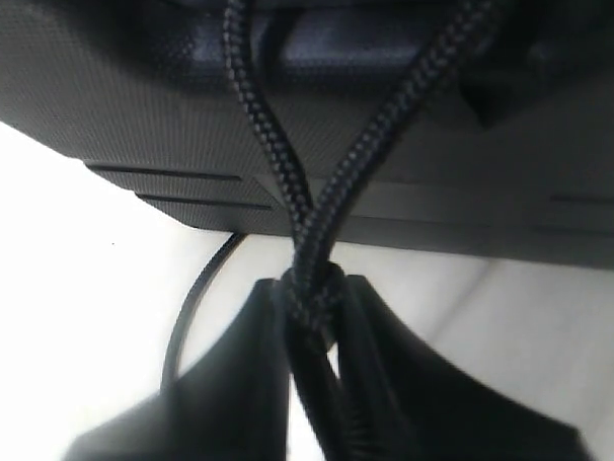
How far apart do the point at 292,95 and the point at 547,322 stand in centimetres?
18.9

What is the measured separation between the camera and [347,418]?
0.369ft

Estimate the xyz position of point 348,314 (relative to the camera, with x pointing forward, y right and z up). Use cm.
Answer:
(9.9, 0.8, -1.7)

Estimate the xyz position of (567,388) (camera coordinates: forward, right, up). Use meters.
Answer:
(0.230, 0.117, -0.071)

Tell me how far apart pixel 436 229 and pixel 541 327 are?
79 mm

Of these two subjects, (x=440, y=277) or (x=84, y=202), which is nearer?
(x=440, y=277)

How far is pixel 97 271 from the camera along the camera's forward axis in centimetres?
31.3

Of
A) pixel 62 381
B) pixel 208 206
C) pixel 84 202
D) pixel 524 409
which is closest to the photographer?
pixel 524 409

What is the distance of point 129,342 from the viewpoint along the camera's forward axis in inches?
11.42

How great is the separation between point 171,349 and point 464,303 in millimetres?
159

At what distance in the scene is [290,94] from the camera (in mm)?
114

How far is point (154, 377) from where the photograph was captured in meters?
0.28

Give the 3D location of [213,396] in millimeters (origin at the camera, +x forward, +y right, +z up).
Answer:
(69, -13, -22)

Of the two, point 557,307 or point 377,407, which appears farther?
point 557,307

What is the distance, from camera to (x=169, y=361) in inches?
11.02

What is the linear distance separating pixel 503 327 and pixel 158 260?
0.646 feet

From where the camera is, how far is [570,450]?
0.05 meters

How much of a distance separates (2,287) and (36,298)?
0.095ft

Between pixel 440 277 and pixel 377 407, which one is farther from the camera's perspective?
pixel 440 277

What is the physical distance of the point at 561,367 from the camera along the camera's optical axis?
0.765ft

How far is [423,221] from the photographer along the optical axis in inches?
8.04

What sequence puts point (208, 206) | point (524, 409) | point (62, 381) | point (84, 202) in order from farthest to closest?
1. point (84, 202)
2. point (62, 381)
3. point (208, 206)
4. point (524, 409)

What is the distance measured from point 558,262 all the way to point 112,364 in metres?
0.24
